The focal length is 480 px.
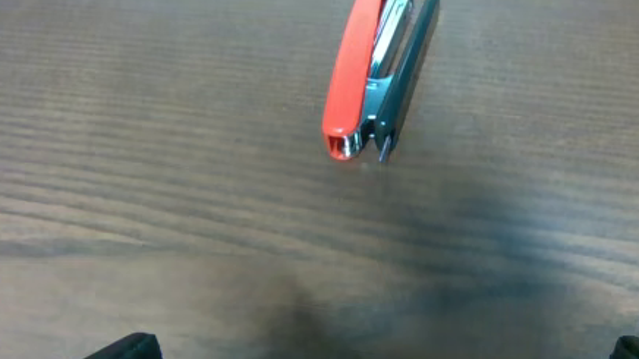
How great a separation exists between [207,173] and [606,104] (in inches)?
7.21

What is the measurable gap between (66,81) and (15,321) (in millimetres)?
123

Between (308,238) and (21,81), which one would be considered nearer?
(308,238)

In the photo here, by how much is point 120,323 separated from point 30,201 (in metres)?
0.078

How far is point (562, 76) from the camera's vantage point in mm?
214

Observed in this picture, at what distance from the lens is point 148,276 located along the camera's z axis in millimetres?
199

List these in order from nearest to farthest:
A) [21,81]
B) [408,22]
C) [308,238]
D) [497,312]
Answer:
[497,312]
[308,238]
[408,22]
[21,81]

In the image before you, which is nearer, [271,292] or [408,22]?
[271,292]

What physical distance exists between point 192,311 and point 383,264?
75 mm

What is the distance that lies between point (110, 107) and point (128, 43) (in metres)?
0.043

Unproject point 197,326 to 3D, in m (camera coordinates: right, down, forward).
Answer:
(-0.046, 0.055, 0.185)

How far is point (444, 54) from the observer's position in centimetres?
23.2

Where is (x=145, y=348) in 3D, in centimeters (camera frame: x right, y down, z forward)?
(-3.3, 3.3, 9.6)

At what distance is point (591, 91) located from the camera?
0.208m

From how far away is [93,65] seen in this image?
0.265 m

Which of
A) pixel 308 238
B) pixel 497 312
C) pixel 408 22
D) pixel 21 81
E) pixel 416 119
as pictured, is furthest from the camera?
pixel 21 81

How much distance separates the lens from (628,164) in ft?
0.612

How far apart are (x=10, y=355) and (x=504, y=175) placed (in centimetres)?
20.6

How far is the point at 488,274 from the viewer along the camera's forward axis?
175mm

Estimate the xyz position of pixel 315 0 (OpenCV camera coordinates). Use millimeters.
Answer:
(-1, -97, 264)

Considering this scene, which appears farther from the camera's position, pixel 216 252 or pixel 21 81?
pixel 21 81

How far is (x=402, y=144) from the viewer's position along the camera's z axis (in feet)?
0.688

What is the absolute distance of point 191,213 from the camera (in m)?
0.210
